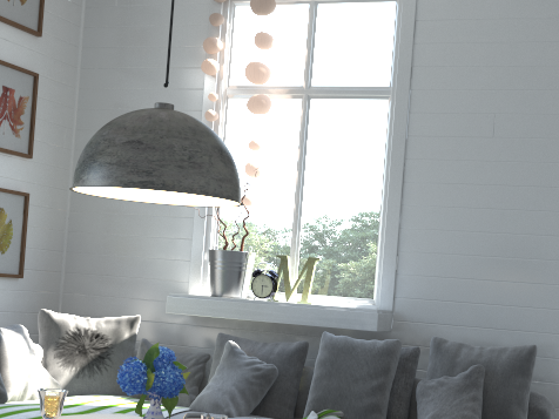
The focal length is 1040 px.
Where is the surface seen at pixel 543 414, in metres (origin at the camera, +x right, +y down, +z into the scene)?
(1.48, 1.15, 5.72)

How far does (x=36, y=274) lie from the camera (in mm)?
7367

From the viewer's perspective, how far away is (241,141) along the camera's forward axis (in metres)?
7.24

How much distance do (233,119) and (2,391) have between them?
2.51m

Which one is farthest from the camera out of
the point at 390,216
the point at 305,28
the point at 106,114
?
the point at 106,114

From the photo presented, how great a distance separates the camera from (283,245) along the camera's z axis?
7031mm

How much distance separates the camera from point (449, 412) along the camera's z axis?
5.58m

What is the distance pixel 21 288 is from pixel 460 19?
3433mm

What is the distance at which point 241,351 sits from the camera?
637 centimetres

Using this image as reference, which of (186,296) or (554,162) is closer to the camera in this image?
(554,162)

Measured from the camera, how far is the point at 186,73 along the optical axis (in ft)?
24.2

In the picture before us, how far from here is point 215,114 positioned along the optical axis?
717 centimetres

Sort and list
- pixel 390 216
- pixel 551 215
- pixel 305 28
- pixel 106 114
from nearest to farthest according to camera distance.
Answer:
pixel 551 215 < pixel 390 216 < pixel 305 28 < pixel 106 114

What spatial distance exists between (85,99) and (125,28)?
581 millimetres

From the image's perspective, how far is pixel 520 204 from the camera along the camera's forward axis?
6.34 meters

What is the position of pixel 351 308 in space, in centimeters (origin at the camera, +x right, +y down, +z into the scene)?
(45, 61, 642)

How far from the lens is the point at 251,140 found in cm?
721

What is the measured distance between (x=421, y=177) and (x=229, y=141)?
143 centimetres

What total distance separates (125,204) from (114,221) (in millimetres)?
142

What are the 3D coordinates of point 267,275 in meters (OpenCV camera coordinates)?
(-0.08, 0.42, 6.71)

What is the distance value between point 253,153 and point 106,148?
146 inches

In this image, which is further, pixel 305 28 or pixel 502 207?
pixel 305 28
